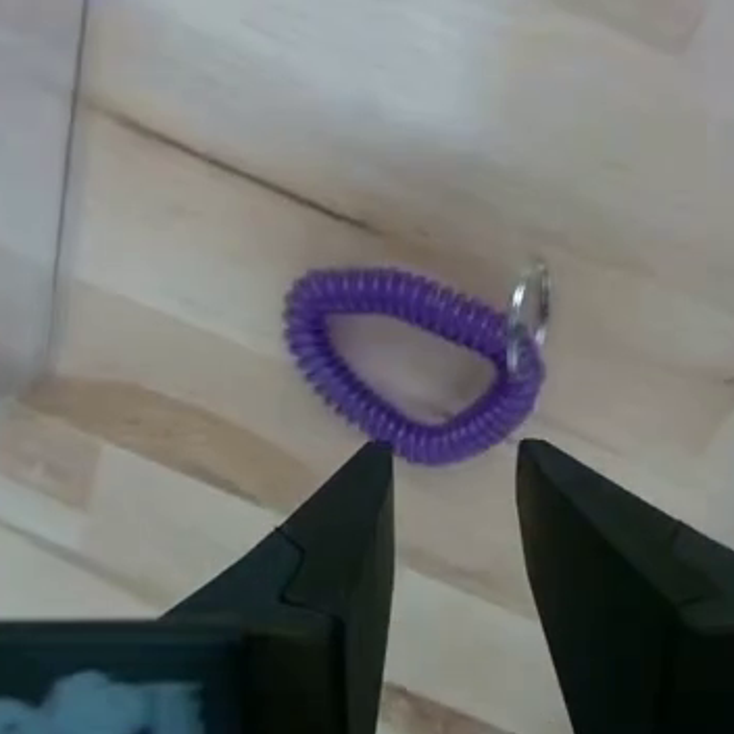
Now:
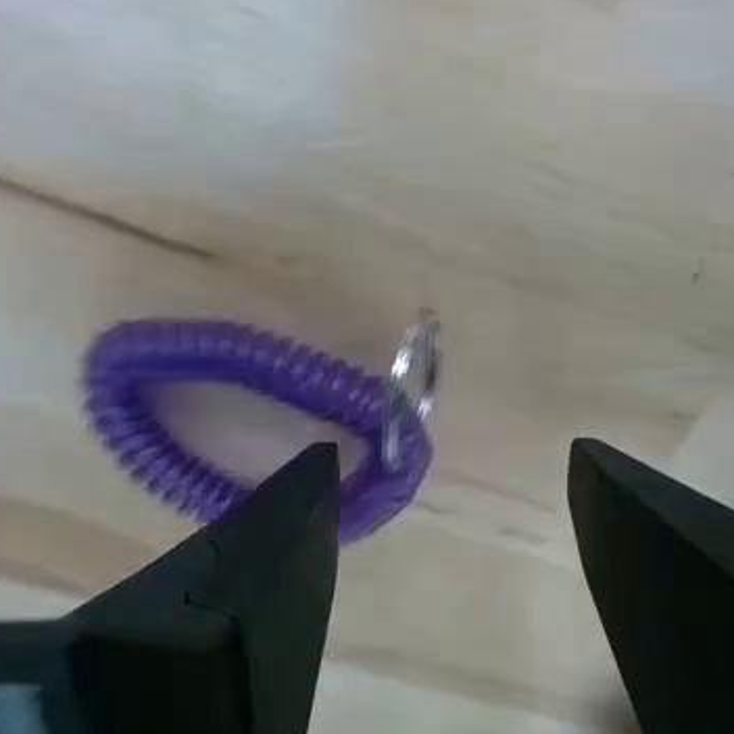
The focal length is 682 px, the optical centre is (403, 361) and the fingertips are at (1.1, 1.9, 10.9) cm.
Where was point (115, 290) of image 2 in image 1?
[305, 250]
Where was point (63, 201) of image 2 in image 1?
[274, 184]
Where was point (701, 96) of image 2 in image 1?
out of view
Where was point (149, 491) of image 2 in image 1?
[325, 403]
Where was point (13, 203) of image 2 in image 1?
[239, 184]
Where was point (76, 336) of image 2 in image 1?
[276, 281]
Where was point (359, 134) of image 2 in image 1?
[491, 141]
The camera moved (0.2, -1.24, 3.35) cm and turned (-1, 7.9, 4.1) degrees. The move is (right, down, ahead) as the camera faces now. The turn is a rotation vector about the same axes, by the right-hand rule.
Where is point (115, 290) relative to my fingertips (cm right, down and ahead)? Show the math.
In image 1: (305, 250)
Lens distortion: small
With the camera's turn undone = (305, 250) rotated by (1, -7.9, -4.1) degrees = (198, 245)
Shift in x = 198 - 115 = 83 px
Pixels from centre = 198 - 403 = -205 px
Depth = (focal length × move right - pixels from centre × move ahead) / shift = (682 × 0.2 - (-205) × 3.35) / 83 = (136.4 - (-686.75)) / 83 = 823.15 / 83 = 9.9 cm
Right of the camera = (x - centre x) × depth / focal length = (115 - 403) × 9.9 / 682 = -4.2 cm
Down from the camera = (y - centre y) × depth / focal length = (290 - 361) × 9.9 / 682 = -1.0 cm
From the fingertips = (right, down, depth) - fingertips = (-4.2, -1.0, 9.9) - (1.1, 1.9, 10.9) = (-5.3, -2.9, -1.0) cm
Between the fingers? no
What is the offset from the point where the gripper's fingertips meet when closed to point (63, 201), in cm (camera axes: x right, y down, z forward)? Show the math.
In image 1: (274, 184)
Lens distortion: small
With the camera's turn undone = (274, 184) rotated by (1, -7.9, -4.1) degrees = (159, 178)
Shift in x = 159 - 63 = 96 px
Pixels from centre = 159 - 403 = -244 px
Depth = (focal length × move right - pixels from centre × move ahead) / shift = (682 × 0.2 - (-244) × 3.35) / 96 = (136.4 - (-817.4)) / 96 = 953.8 / 96 = 9.9 cm
Right of the camera = (x - centre x) × depth / focal length = (63 - 403) × 9.9 / 682 = -4.9 cm
Down from the camera = (y - centre y) × depth / focal length = (201 - 361) × 9.9 / 682 = -2.3 cm
From the fingertips = (right, down, depth) - fingertips = (-4.9, -2.3, 9.9) - (1.1, 1.9, 10.9) = (-6.0, -4.2, -1.0) cm
Between the fingers? no
